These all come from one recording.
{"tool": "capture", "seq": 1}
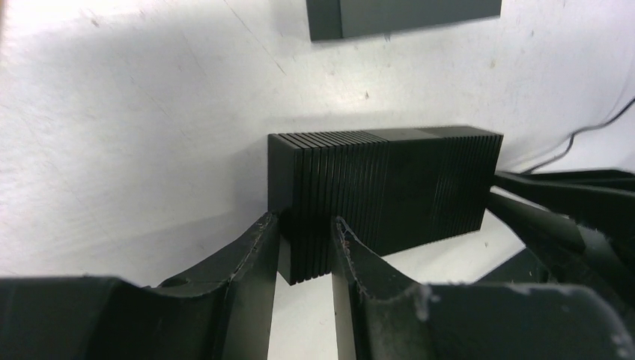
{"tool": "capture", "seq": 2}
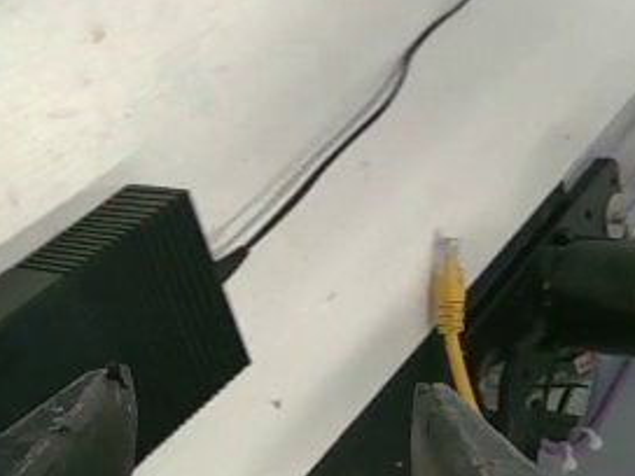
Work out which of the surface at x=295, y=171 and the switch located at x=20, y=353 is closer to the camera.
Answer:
switch located at x=20, y=353
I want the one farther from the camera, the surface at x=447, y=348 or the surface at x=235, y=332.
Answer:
surface at x=447, y=348
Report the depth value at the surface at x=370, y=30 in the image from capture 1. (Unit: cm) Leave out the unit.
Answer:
13.1
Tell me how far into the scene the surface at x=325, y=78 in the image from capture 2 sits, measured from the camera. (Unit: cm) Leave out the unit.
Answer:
39.9
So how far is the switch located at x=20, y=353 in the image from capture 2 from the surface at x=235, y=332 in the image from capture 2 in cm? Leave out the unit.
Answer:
8.1
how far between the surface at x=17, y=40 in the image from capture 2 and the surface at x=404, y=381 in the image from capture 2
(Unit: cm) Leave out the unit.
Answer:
24.3
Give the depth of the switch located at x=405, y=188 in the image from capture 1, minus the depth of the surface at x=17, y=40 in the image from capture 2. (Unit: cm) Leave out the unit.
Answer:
-12.0
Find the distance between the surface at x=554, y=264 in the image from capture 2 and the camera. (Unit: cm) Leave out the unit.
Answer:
53.4
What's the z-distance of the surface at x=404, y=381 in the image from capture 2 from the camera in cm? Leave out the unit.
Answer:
45.7
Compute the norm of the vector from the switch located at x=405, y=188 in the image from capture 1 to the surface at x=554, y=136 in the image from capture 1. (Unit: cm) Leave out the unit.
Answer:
21.3
